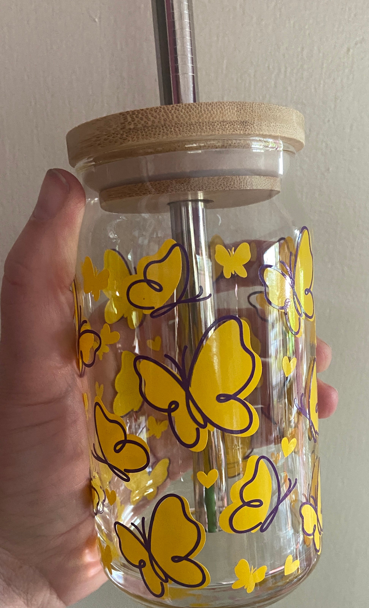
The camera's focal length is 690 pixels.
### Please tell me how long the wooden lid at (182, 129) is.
around 70 mm

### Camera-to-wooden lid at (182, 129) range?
around 201 mm

